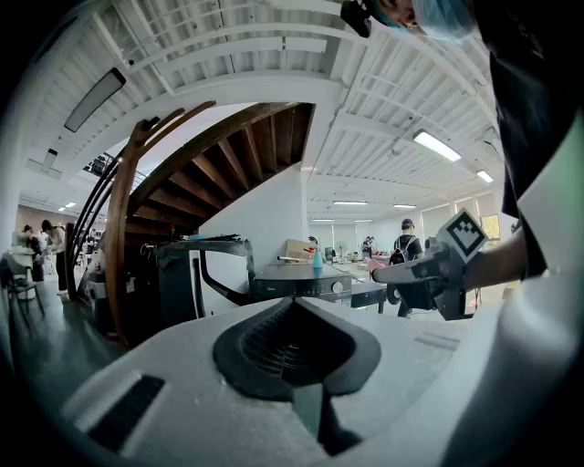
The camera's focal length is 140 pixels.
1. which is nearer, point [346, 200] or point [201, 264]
point [201, 264]
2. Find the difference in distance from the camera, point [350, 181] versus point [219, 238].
about 7 ft
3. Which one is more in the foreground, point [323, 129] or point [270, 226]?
point [323, 129]
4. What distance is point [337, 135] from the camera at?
about 6 ft
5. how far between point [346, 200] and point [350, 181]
about 4 ft
